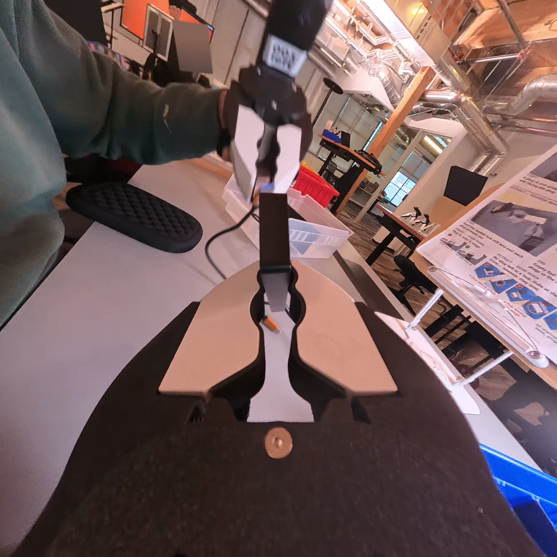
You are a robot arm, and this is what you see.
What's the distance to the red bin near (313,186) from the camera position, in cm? 98.2 cm.
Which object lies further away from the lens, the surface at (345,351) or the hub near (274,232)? The hub near (274,232).
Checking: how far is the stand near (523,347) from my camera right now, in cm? 33.5 cm.
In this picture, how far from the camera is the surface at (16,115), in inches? 8.5 in.
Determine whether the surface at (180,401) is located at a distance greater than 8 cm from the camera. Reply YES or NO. NO.
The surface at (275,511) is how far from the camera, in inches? 1.6 in.
